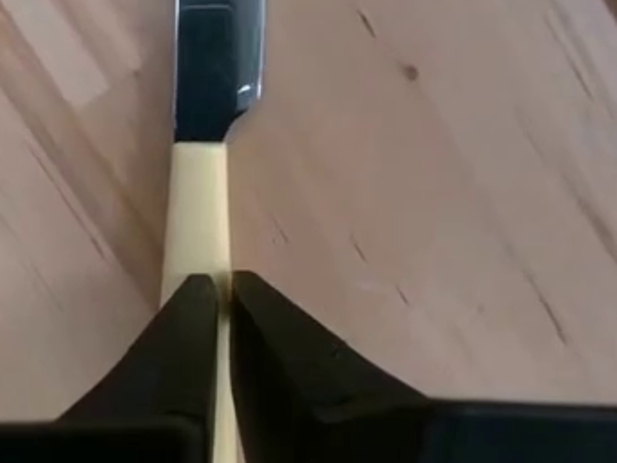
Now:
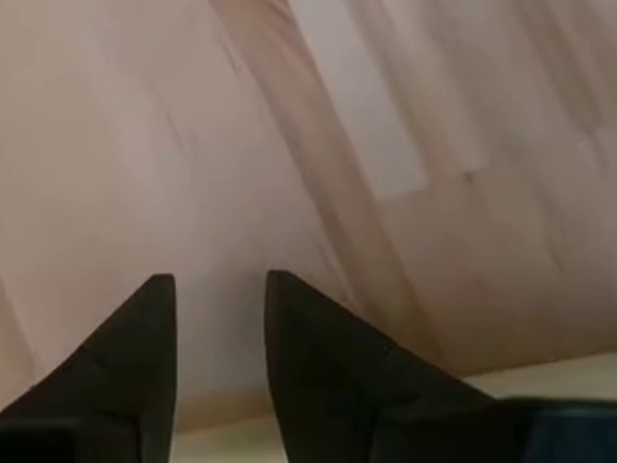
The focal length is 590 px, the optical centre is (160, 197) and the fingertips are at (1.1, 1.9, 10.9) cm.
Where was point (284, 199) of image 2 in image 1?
[3, 131]
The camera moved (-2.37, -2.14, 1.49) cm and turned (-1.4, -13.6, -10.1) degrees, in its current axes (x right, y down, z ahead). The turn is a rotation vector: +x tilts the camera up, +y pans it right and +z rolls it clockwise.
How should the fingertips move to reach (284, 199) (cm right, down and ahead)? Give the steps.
Match in image 1: (3, 131)
Lens distortion: small
Corrected for the turn = (3, 131) rotated by (1.4, 13.6, 10.1) degrees = (160, 105)
Shift in x = 160 - 284 = -124 px
Pixels from centre = 160 - 160 = 0 px
Depth = (focal length · move right - pixels from centre · move ahead) / shift = (590 · (-2.37) - 0 · 1.49) / (-124) = (-1398.3 - 0) / (-124) = -1398.3 / (-124) = 11.3 cm
Right of the camera = (x - centre x) · depth / focal length = (284 - 160) · 11.3 / 590 = 2.4 cm
Down from the camera = (y - centre y) · depth / focal length = (199 - 197) · 11.3 / 590 = 0.0 cm
Offset = (right, down, depth) - fingertips = (2.4, 0.0, 11.3) - (1.1, 1.9, 10.9) = (1.3, -1.9, 0.4) cm
Would closing now pinch that exact spot? maybe
